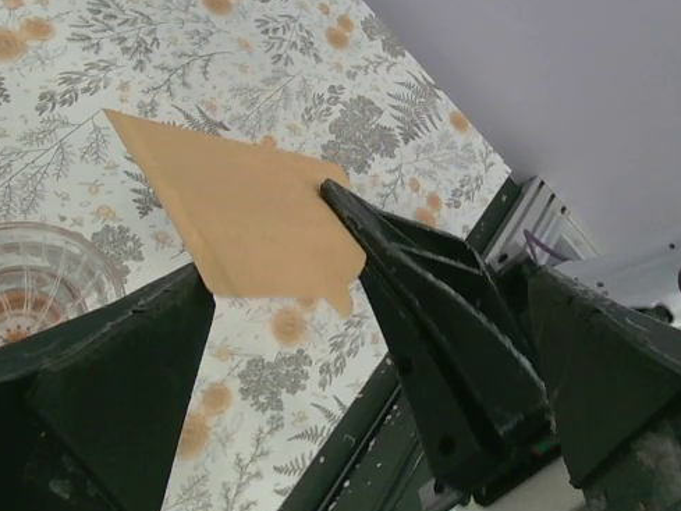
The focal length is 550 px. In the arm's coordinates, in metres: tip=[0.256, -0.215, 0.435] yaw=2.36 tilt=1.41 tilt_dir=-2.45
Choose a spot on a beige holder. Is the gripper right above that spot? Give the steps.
Beige holder: at (262, 236)
Going straight down, the gripper lands at: (112, 430)
Gap right in the image ~ -0.019 m (measured parallel to the ground, though from here the point appears right of the landing spot)
Gap up in the image ~ 0.019 m
Image right, in the arm's axes = (cos(yaw), sin(yaw)) = (cos(2.36), sin(2.36)) = (-0.710, 0.704)
Image up, in the arm's axes = (-sin(yaw), cos(yaw)) = (-0.704, -0.710)
Move = gap right * image right + gap up * image up = -0.019 * (-0.710, 0.704) + 0.019 * (-0.704, -0.710) = (0.000, -0.027) m
Target = tip + move = (0.256, -0.215) + (0.000, -0.027) = (0.256, -0.242) m
Length of the move = sqrt(0.000**2 + (-0.027)**2) = 0.027 m
Lined up (within 0.02 m)? 0.027 >= 0.02, so no
